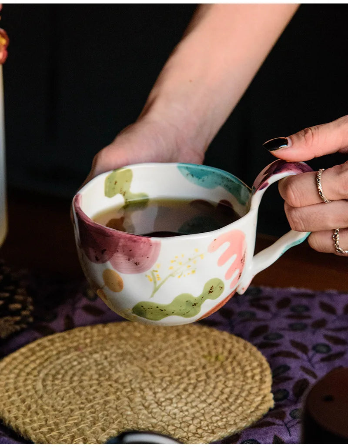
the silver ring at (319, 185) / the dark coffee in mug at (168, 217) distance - 9.8 cm
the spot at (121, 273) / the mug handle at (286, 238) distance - 10.8 cm
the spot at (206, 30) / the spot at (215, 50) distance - 1.8 cm
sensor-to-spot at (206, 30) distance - 62.3 cm
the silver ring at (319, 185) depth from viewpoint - 47.1 cm
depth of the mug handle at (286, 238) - 49.0 cm
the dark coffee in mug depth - 51.8 cm
